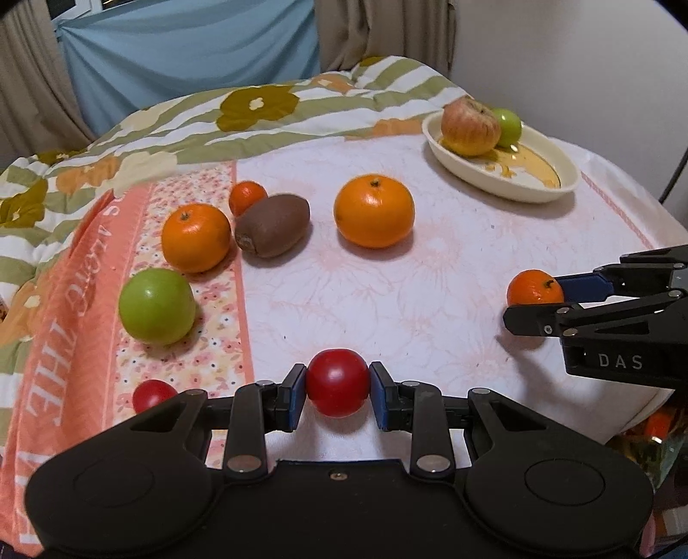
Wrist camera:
Is the point at (437,260) less than 16 cm away from where the picture was taken? Yes or no?
no
Does the point at (182,283) or the small red tomato at (338,383) sit farther from the camera?
point at (182,283)
The point at (587,448) vs the point at (390,299): is the first one farther from the camera? Yes or no?
no
Give me the direct distance from the small red tomato at (338,383) to the point at (284,280). (in centimetres) Digits only.
11.7
